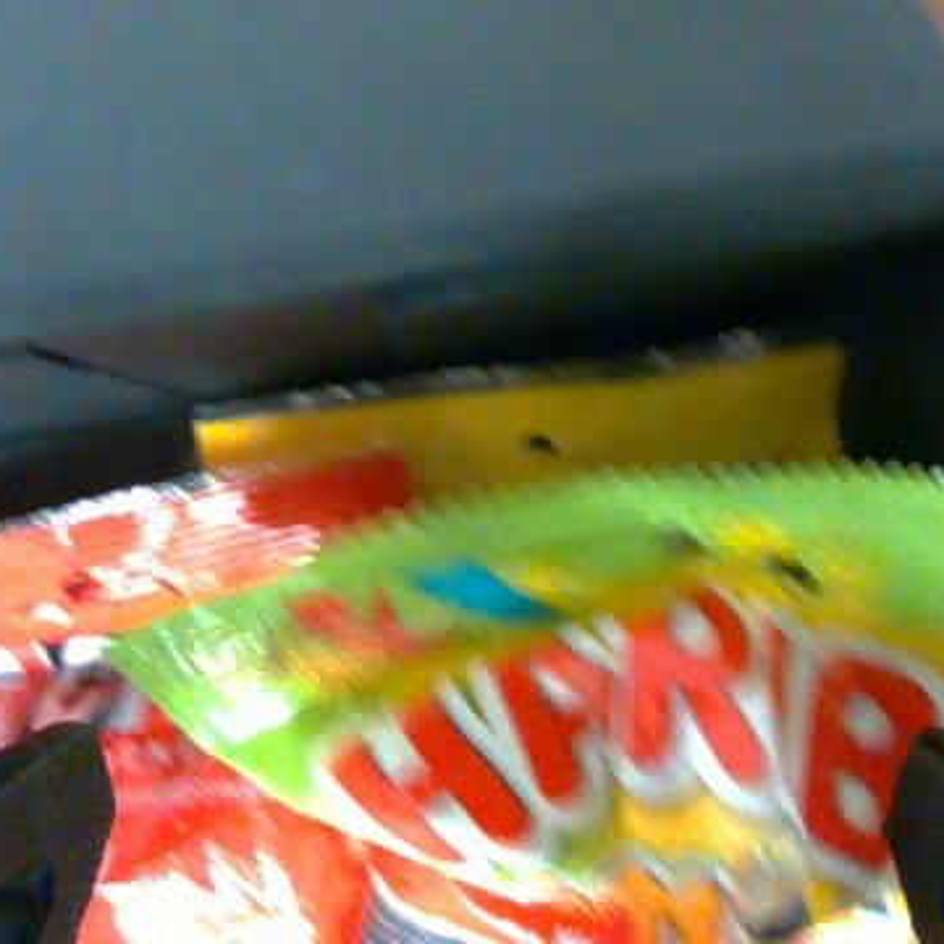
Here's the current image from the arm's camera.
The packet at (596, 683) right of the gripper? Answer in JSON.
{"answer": true}

